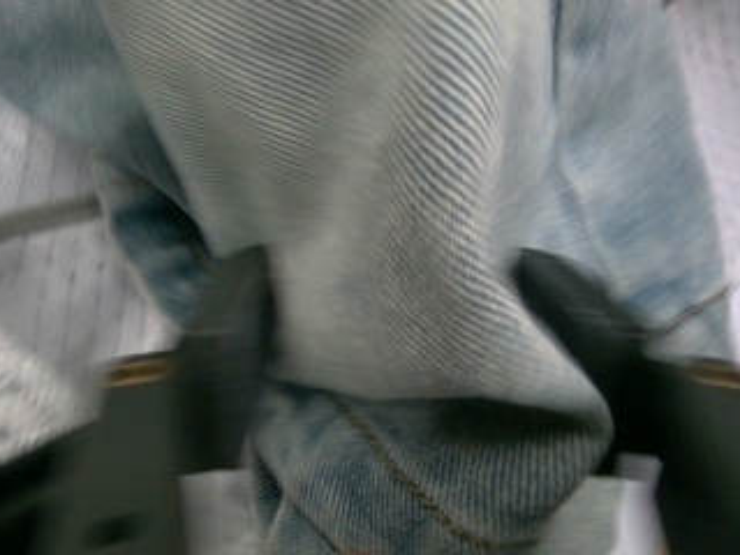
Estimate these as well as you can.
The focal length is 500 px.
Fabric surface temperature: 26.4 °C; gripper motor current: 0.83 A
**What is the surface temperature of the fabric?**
26.4 °C

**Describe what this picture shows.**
A close, slightly blurry view of light blue fabric bunched up between two dark gripper fingers, with a pale surface behind it.

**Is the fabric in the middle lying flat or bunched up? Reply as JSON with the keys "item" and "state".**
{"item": "fabric", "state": "bunched up"}

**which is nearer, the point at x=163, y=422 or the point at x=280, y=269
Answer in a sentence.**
I'd say the point at x=163, y=422.

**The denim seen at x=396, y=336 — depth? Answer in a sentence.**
It's about 8.2 centimetres away.

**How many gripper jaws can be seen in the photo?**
There are two gripper jaws in view.

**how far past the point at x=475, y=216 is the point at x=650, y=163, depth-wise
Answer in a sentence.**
Depth difference is 8.1 centimetres.

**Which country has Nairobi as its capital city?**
Nairobi is the capital of Kenya.

